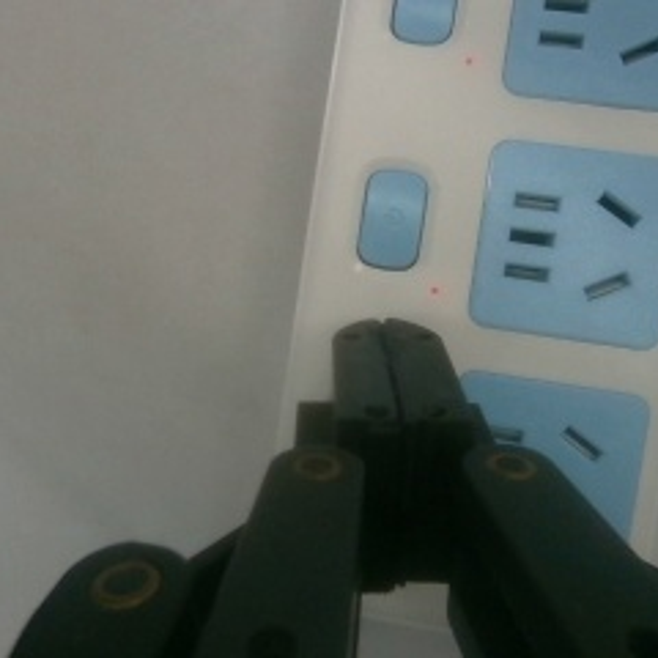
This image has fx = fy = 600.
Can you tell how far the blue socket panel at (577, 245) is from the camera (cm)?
10.6
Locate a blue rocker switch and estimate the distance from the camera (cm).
(393, 217), 10.9 centimeters
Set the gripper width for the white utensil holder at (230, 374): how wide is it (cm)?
Not in the image
